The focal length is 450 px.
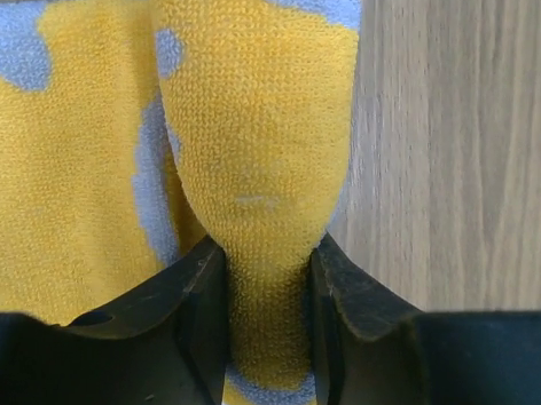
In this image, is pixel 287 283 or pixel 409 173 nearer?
pixel 287 283

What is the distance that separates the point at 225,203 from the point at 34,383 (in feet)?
0.250

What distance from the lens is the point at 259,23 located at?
98mm

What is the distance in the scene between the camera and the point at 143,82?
0.418 ft

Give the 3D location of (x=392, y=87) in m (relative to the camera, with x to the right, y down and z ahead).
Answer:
(0.043, -0.041, 0.156)

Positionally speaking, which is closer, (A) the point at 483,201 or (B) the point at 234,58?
(B) the point at 234,58

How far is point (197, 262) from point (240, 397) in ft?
0.153

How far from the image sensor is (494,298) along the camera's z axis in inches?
7.73

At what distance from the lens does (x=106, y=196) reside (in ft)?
0.446

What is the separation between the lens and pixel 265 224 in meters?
0.113

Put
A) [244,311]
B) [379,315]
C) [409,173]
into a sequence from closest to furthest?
[379,315] → [244,311] → [409,173]

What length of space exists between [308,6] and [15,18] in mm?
79

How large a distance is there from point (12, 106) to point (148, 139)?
3.7 centimetres

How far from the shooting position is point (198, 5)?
9.8 cm

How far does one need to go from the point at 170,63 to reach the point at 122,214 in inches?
2.09

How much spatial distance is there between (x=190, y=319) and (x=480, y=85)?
0.464ft

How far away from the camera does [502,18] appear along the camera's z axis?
0.521 feet

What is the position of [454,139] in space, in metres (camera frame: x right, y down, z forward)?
(0.071, -0.024, 0.168)

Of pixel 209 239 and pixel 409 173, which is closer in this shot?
pixel 209 239

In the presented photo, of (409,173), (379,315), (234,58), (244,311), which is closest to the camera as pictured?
(379,315)

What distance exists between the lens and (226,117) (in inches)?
4.13

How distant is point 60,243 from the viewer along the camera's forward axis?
13.7 cm

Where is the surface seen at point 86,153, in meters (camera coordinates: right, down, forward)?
(-0.053, -0.014, 0.132)
